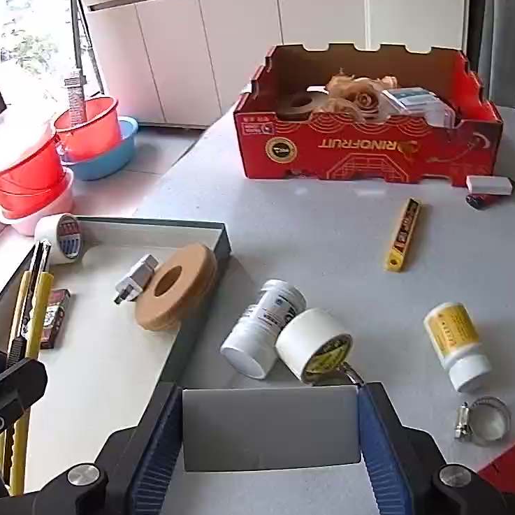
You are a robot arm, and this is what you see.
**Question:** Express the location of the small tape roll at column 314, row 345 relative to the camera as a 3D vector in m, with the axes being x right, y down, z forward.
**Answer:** (0.029, 0.041, 0.281)

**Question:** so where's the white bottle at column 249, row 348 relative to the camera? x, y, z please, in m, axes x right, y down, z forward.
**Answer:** (-0.015, 0.046, 0.298)

